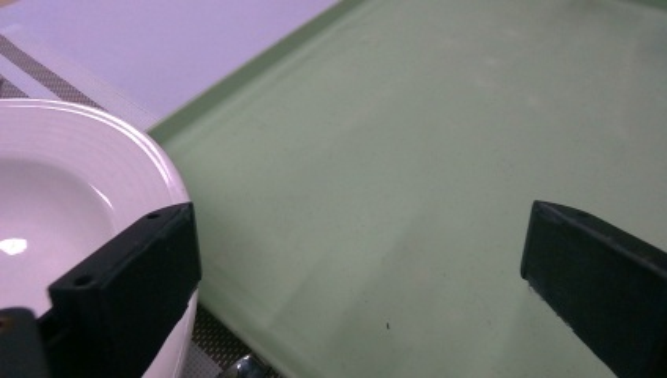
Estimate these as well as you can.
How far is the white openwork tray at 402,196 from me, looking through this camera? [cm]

not in view

Where in the image can you see the tray?

378,158

